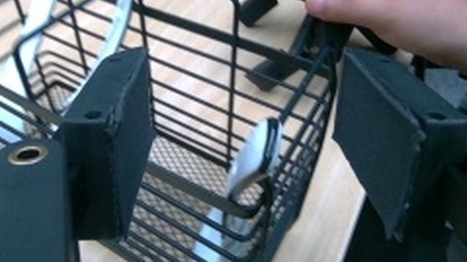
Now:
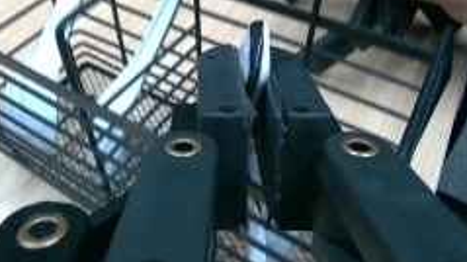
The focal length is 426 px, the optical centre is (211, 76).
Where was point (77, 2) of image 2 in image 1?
[39, 25]
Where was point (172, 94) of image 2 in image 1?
hidden
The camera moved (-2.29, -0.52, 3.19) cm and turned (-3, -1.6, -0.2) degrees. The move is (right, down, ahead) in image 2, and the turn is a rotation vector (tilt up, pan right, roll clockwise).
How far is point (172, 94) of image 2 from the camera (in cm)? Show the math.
Same point in image 1: hidden, so can't triangulate
Estimated depth ~ 30.0 cm
